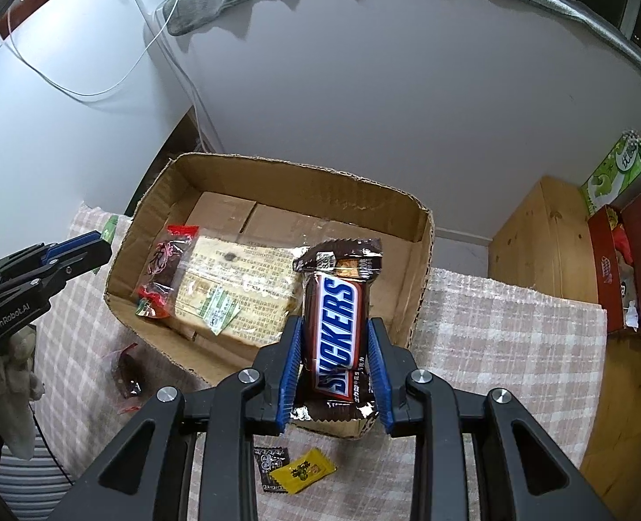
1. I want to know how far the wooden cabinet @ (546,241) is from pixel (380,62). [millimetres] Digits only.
545
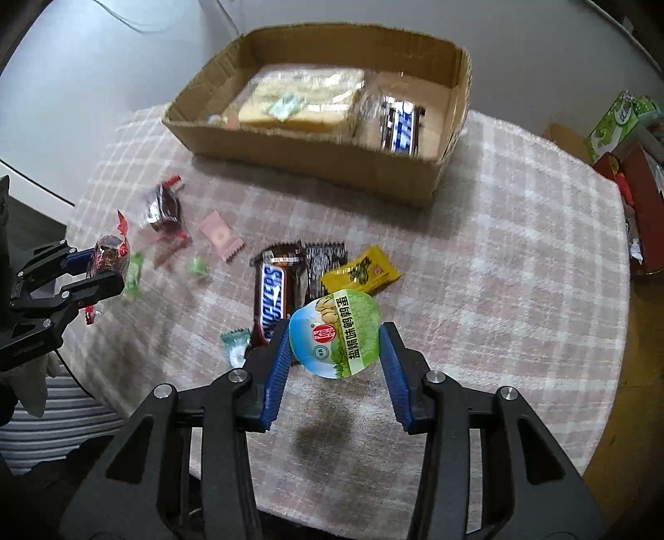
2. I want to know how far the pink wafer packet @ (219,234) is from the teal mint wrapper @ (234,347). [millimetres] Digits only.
94
